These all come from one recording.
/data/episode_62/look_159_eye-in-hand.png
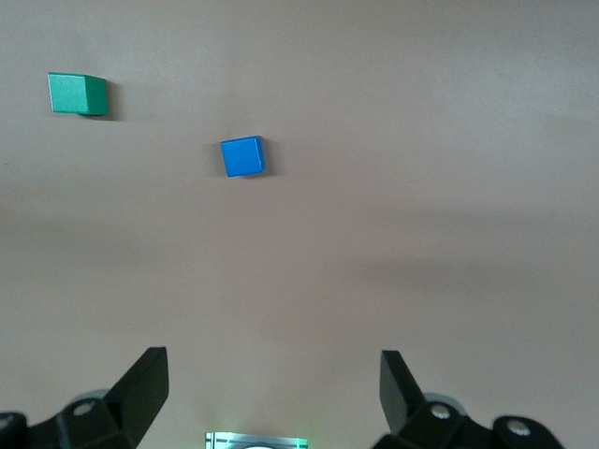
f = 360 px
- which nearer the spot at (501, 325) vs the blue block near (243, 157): the blue block near (243, 157)
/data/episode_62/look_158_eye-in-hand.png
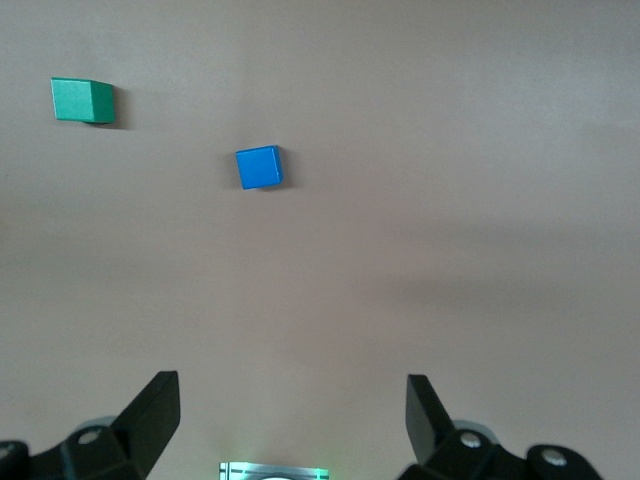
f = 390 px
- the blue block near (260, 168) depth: 49.4 centimetres
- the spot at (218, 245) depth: 57.2 centimetres
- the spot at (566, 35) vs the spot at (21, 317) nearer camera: the spot at (566, 35)
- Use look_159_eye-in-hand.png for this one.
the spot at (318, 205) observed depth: 56.2 centimetres
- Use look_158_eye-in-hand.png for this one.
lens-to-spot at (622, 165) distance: 54.0 centimetres
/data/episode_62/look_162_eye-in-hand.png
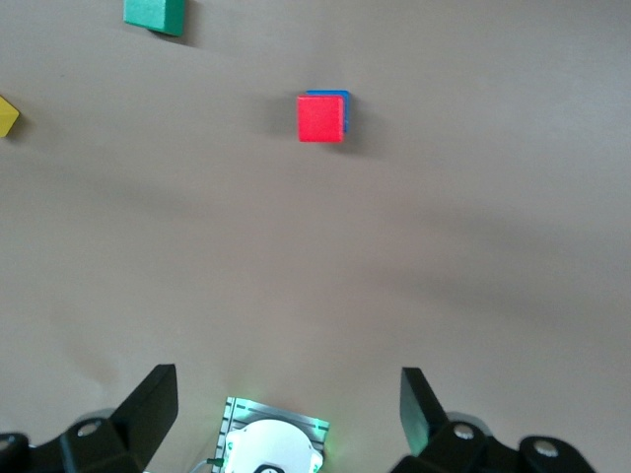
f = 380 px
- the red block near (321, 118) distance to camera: 42.3 centimetres
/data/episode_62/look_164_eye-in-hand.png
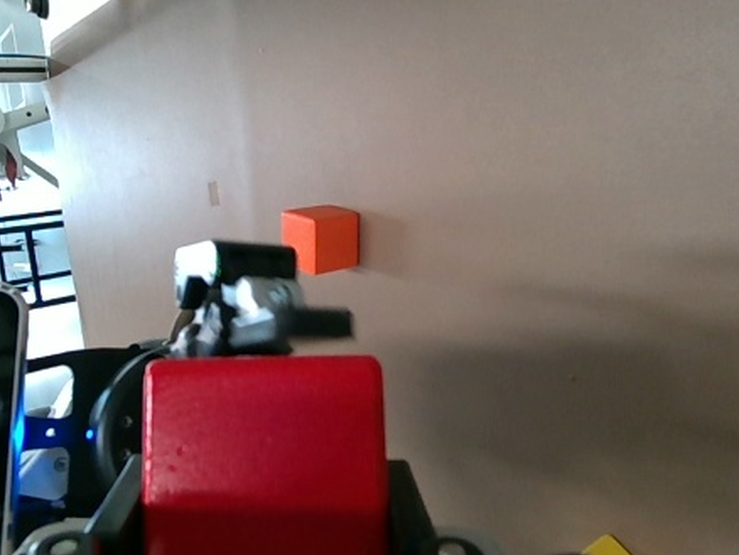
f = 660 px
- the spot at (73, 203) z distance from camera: 123.6 centimetres
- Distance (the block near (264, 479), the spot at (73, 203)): 124.7 centimetres
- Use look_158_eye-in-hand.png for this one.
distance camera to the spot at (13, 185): 54.7 centimetres
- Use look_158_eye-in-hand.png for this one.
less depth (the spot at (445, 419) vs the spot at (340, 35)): the spot at (445, 419)
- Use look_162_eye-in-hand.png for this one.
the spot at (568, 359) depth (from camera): 60.3 centimetres
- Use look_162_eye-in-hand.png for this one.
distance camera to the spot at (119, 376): 69.7 centimetres
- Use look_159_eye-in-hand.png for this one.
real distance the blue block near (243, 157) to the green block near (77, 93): 22.8 centimetres
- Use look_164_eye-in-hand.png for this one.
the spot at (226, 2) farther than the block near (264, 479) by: 53.8 centimetres
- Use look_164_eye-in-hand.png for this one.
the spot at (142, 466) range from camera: 13.7 centimetres
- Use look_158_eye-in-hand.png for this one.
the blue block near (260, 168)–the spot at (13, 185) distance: 36.6 centimetres
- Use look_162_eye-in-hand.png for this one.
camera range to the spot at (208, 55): 49.2 centimetres
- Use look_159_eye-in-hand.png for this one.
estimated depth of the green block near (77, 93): 46.4 centimetres
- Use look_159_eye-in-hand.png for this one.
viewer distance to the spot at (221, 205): 56.1 centimetres
